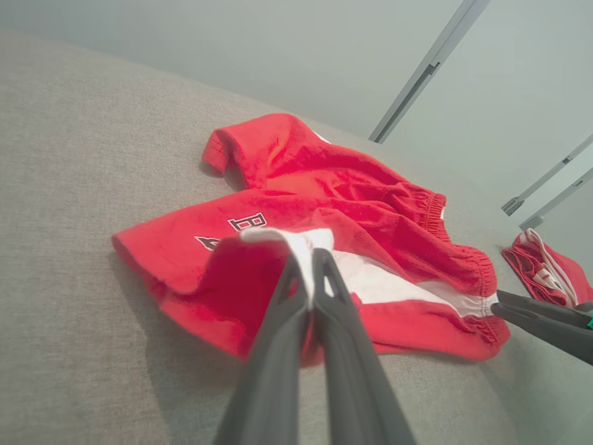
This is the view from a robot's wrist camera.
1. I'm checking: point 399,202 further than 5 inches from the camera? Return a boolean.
True
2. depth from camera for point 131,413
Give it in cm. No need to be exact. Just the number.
13
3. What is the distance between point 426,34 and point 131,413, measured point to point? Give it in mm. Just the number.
873
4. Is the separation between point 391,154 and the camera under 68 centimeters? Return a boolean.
True
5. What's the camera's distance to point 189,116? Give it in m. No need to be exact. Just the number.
0.29
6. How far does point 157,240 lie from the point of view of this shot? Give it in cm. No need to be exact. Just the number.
17
